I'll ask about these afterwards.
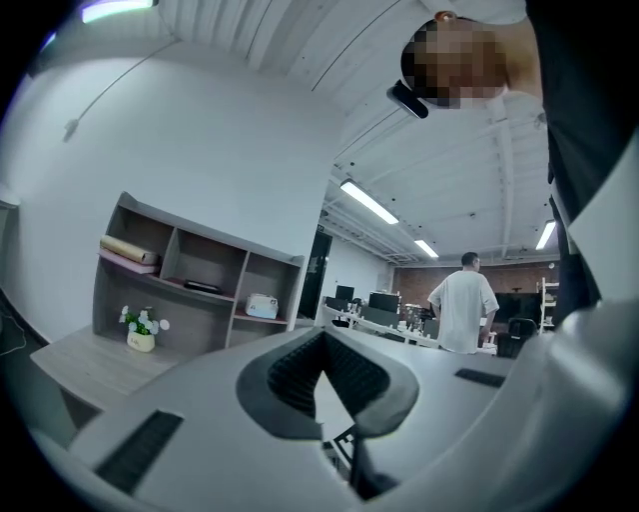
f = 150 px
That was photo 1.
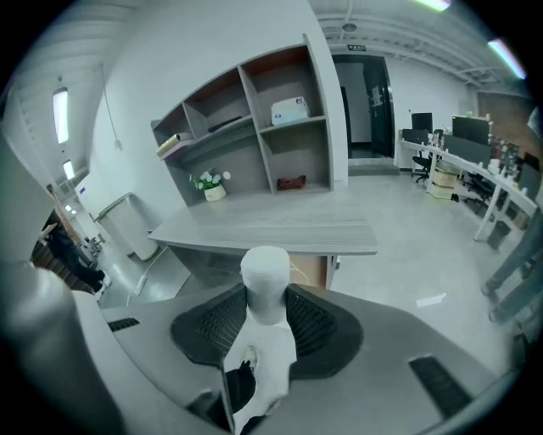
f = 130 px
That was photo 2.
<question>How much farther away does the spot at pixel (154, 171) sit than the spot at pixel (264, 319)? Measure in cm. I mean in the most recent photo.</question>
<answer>Roughly 71 cm.</answer>
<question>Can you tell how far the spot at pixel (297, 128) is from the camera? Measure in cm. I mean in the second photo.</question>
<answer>Roughly 47 cm.</answer>
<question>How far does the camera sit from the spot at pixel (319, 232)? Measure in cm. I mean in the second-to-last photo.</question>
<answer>Roughly 430 cm.</answer>
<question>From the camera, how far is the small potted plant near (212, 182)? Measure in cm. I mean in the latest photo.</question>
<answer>Roughly 65 cm.</answer>
